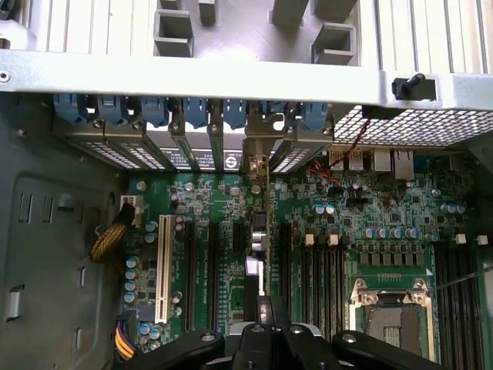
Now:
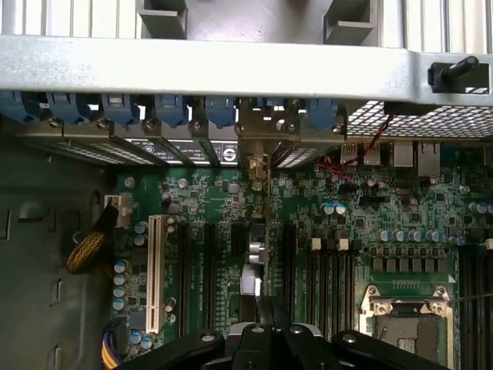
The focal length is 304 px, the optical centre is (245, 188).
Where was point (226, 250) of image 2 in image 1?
[228, 247]
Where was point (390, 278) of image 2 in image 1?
[376, 272]
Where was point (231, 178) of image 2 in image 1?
[233, 182]
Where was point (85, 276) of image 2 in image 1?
[102, 268]
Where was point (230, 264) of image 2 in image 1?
[232, 259]
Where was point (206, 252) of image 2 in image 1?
[210, 248]
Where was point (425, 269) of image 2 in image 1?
[405, 263]
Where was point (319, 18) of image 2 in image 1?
[307, 47]
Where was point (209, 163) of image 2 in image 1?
[213, 168]
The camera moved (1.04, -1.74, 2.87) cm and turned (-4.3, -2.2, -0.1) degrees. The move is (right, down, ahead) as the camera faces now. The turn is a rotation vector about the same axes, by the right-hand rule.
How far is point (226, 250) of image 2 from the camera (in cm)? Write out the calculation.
Same point in image 1: (228, 247)
Lens distortion: small
Without the rotation = (228, 247) rotated by (4.3, 2.2, 0.1) degrees = (240, 224)
Shift in y = 224 - 250 = -26 px
Pixels from centre = 224 - 188 = 36 px
Depth = (focal length · move down - pixels from centre · move ahead) / shift = (304 · (-1.74) - 36 · 2.87) / (-26) = (-528.96 - 103.32) / (-26) = -632.28 / (-26) = 24.3 cm
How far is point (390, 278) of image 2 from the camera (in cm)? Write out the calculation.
Same point in image 1: (376, 272)
Lens distortion: small
Without the rotation = (376, 272) rotated by (4.3, 2.2, 0.1) degrees = (387, 249)
Shift in y = 249 - 278 = -29 px
Pixels from centre = 249 - 188 = 61 px
Depth = (focal length · move down - pixels from centre · move ahead) / shift = (304 · (-1.74) - 61 · 2.87) / (-29) = (-528.96 - 175.07) / (-29) = -704.03 / (-29) = 24.3 cm
